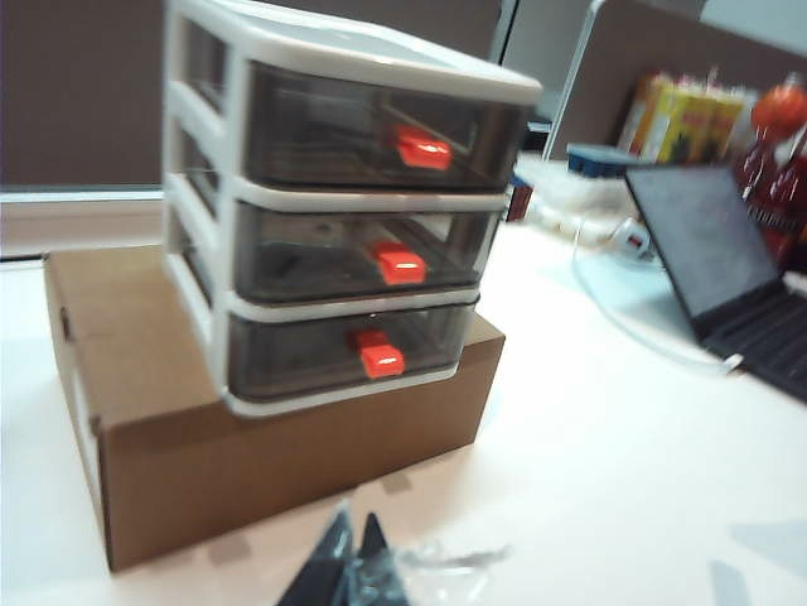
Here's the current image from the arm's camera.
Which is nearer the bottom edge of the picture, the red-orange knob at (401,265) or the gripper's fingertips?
The gripper's fingertips.
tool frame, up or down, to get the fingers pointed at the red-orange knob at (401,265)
Down.
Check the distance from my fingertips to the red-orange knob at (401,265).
16.0 cm.
